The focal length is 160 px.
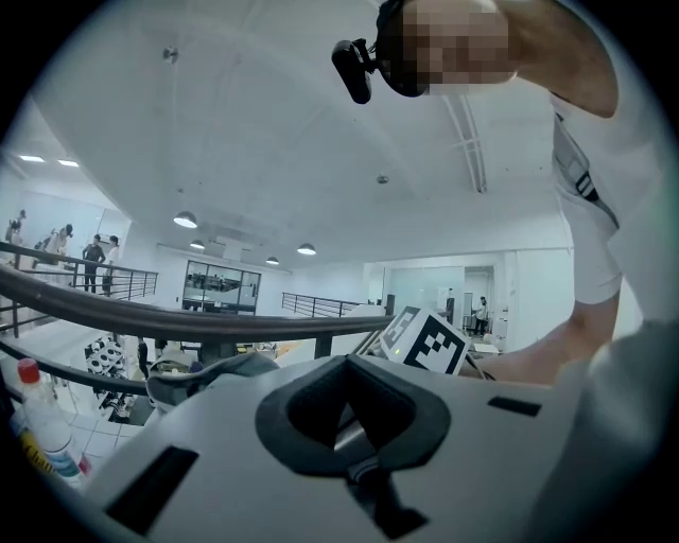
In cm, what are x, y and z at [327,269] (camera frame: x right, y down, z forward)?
(-48.7, -6.6, 570.7)

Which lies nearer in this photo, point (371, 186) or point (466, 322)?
point (371, 186)

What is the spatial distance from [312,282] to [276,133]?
4746 millimetres

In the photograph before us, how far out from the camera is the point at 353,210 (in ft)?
13.433

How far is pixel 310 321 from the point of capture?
58.9cm

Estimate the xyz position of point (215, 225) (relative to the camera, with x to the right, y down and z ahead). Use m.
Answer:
(-4.737, -1.765, 5.025)

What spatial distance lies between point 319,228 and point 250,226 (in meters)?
2.533

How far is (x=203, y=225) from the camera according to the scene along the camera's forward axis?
16.007ft

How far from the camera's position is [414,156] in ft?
7.353

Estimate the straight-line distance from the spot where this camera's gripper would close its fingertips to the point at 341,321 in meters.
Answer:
0.603

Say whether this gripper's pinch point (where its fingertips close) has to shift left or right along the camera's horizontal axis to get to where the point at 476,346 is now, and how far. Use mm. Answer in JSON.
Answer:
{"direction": "right", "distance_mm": 1256}

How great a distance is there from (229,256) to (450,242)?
6.663 m

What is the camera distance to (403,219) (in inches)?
139.14

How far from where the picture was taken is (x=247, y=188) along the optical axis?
10.834 feet

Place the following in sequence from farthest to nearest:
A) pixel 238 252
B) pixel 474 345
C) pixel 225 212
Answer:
pixel 238 252 → pixel 225 212 → pixel 474 345

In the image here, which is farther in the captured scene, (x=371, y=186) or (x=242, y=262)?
(x=242, y=262)

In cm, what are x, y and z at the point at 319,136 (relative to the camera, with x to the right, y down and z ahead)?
(-33.6, -217.7, 209.3)

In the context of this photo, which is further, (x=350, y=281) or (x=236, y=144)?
(x=350, y=281)

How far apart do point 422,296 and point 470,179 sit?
3.425 m

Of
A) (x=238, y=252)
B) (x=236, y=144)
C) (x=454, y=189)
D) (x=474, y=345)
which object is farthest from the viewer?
(x=238, y=252)

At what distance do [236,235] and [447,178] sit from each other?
6.661 metres

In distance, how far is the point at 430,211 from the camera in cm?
313.2

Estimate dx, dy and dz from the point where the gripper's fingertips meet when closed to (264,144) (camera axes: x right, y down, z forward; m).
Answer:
(-1.343, -2.288, 2.093)

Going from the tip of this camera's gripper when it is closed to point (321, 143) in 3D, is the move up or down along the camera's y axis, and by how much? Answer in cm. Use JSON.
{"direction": "up", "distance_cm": 219.8}

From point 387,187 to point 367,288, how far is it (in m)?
2.797

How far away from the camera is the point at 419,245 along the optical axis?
10.756ft

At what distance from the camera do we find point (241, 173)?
9.251 ft
